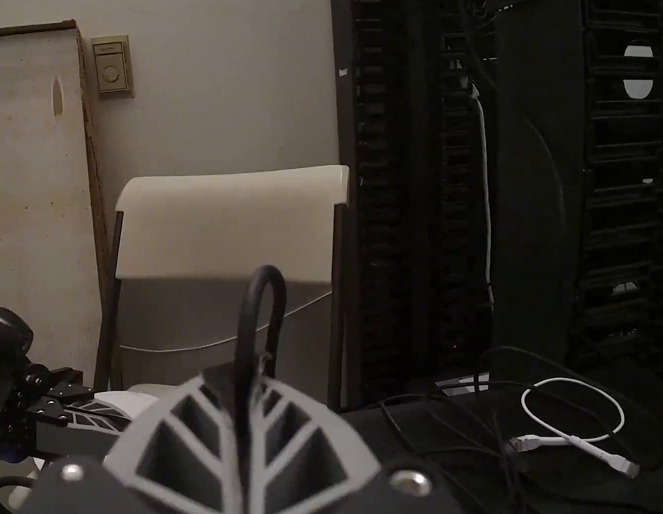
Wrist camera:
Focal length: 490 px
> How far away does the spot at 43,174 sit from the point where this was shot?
92.4 cm
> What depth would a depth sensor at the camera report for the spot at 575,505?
35.6 cm
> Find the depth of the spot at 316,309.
131.2 cm
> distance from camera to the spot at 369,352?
123.8 cm
